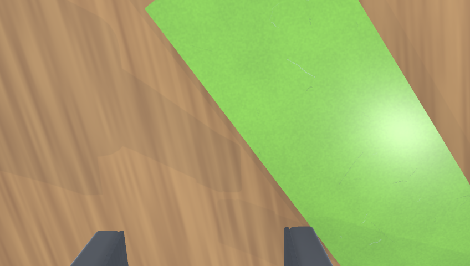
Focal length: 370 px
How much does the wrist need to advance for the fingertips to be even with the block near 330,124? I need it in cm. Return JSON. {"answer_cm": 1.1}
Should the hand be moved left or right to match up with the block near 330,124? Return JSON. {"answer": "right"}
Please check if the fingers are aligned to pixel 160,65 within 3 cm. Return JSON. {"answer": false}
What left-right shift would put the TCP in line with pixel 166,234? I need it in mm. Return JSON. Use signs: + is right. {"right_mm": -20}
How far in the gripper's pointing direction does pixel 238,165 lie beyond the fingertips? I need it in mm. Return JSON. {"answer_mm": 42}
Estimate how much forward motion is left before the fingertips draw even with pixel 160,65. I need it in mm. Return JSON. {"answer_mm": 43}
